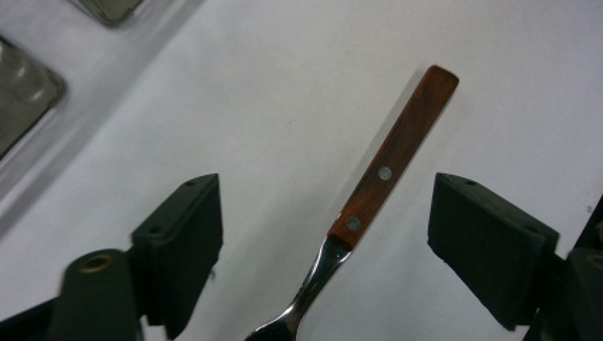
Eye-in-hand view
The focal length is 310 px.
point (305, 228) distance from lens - 0.143 metres
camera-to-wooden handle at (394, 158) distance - 0.141 metres
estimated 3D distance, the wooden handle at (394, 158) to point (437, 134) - 0.030 metres
